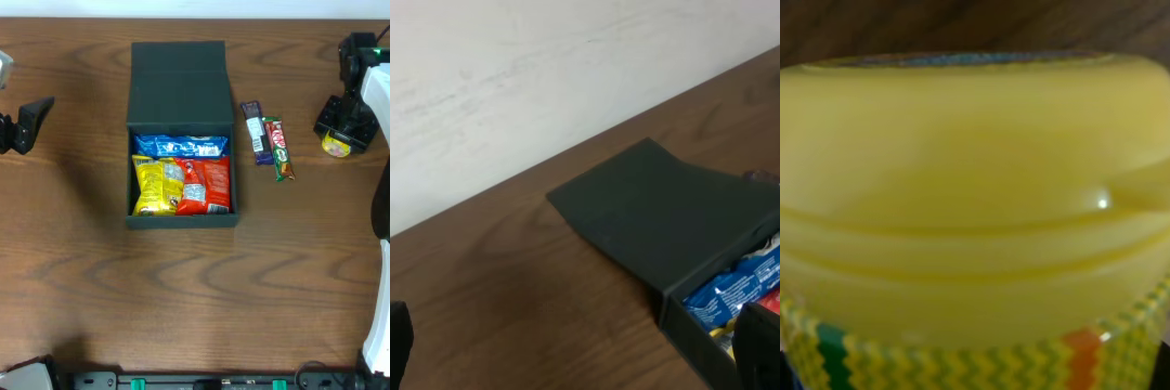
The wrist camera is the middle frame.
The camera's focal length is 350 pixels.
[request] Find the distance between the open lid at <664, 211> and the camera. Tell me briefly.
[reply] I'd say 0.443 metres.
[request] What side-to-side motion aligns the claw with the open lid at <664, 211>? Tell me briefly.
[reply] It comes to 0.120 metres right.
